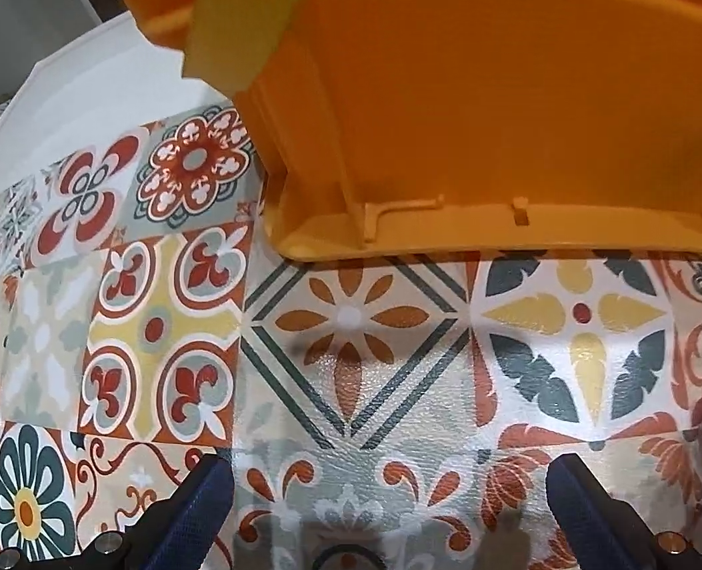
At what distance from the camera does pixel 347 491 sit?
0.130m

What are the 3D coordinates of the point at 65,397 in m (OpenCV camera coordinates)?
(-0.149, 0.051, 0.168)

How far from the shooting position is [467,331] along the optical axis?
14.7cm

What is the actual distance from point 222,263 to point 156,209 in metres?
0.063

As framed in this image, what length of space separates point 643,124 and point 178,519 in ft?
0.536

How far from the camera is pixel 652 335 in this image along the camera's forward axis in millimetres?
132

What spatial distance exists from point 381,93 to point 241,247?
4.15 inches

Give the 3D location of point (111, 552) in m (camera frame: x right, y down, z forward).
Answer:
(-0.052, 0.052, 0.061)

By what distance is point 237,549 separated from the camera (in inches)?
4.99

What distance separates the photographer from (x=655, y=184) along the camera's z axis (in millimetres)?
122

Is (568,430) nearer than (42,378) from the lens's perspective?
Yes

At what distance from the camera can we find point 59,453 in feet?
0.514

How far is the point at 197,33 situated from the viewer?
6.5 centimetres

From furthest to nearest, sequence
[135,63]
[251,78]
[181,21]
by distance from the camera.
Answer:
[135,63] > [251,78] > [181,21]

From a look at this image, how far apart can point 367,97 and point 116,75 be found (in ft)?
1.101

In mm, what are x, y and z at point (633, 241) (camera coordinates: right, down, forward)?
(110, -21, 134)

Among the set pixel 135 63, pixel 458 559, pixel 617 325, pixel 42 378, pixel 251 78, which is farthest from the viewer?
pixel 135 63

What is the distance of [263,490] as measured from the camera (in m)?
0.135

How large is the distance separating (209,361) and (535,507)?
0.452 feet

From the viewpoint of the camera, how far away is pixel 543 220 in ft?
0.469

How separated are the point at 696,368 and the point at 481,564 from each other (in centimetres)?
11.9

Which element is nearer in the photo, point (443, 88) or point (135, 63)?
point (443, 88)

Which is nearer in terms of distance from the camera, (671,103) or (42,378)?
(671,103)
